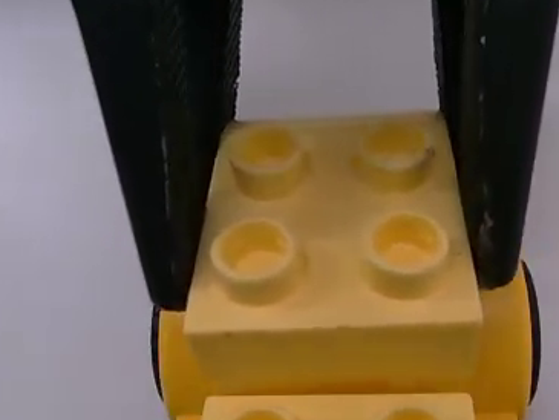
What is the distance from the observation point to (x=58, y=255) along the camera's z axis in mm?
147

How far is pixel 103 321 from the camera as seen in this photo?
0.433ft

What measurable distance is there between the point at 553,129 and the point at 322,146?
4.15 inches

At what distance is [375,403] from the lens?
0.067 m

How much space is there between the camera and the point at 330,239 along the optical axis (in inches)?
2.78

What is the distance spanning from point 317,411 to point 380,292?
0.016 m

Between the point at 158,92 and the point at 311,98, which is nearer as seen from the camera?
the point at 158,92

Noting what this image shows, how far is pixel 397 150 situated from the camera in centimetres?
7.7

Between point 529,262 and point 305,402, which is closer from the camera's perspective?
point 305,402

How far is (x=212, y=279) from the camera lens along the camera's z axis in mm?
70

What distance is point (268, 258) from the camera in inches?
2.77

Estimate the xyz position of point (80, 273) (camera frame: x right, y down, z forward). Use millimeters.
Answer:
(-45, 15, 142)

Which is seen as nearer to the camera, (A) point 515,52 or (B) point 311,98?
(A) point 515,52

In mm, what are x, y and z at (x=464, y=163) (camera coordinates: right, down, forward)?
(21, -5, 66)

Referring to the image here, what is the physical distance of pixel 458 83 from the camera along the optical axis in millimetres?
85

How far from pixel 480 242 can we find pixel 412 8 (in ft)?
0.534

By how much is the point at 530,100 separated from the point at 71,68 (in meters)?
0.173

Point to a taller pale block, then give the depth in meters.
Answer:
[333, 224], 0.072 meters
